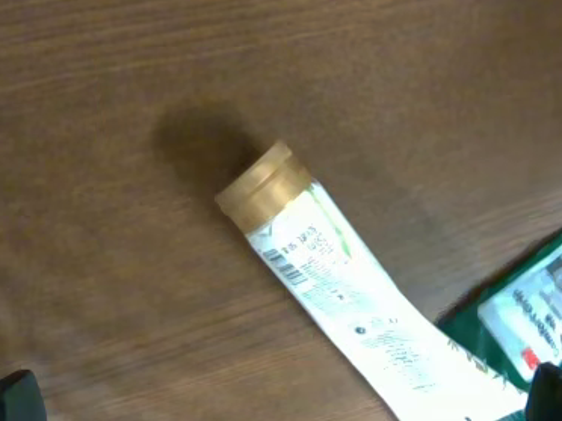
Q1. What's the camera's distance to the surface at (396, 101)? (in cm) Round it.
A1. 30 cm

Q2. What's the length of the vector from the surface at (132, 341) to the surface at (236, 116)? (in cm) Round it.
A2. 14 cm

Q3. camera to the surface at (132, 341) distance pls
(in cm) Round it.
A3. 28 cm

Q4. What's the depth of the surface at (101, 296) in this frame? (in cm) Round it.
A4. 28 cm

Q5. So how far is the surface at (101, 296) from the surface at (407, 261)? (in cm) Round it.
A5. 18 cm

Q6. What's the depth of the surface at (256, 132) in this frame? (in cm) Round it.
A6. 28 cm

